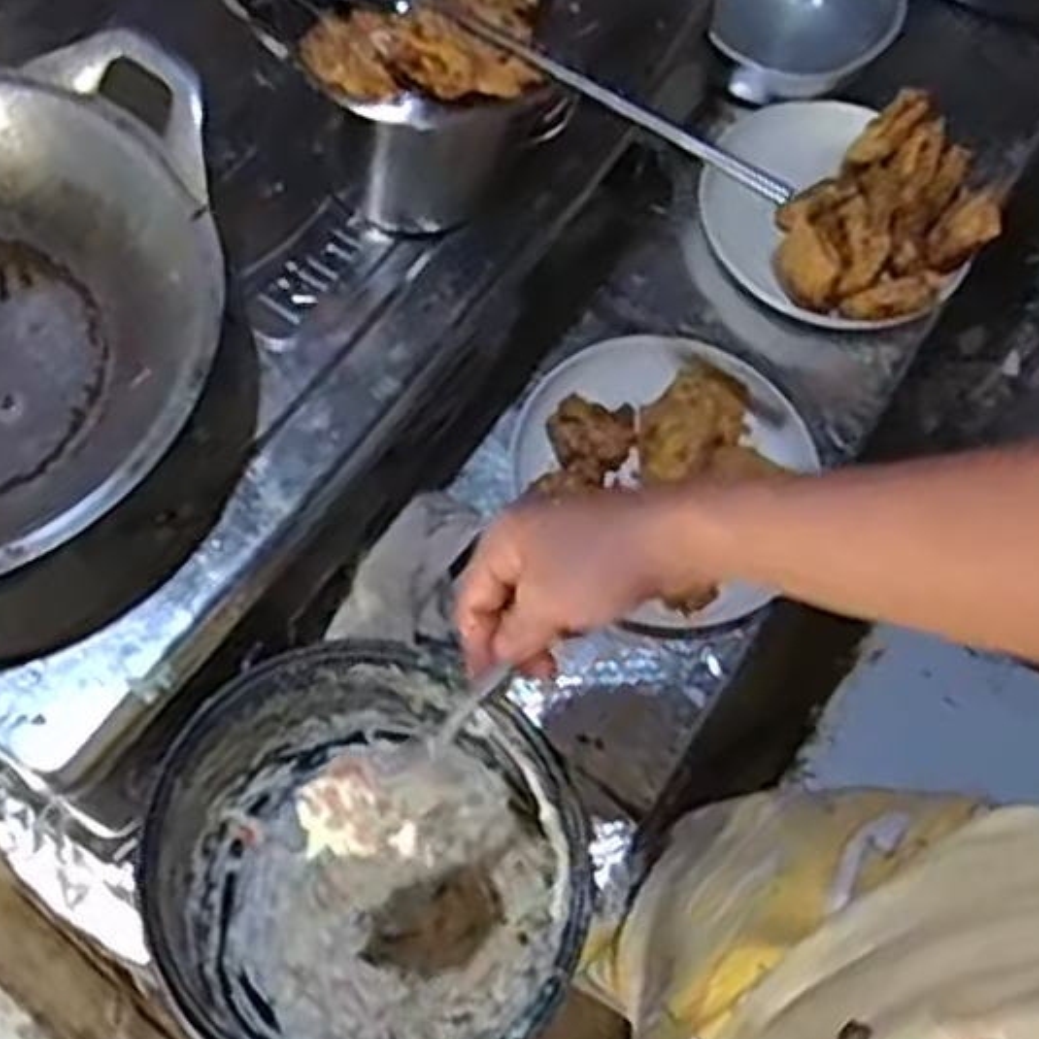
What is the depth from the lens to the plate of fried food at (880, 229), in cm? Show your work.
Opposite edges: (695, 202), (1004, 202)
Actual size across the line of sight ≈ 24.9 cm
Size in the image = 1004 - 695 = 309 px
Focal length ≈ 1290 px
Depth = focal length * actual size / size in the image = 1290 * 24.9 / 309 = 104.0 cm
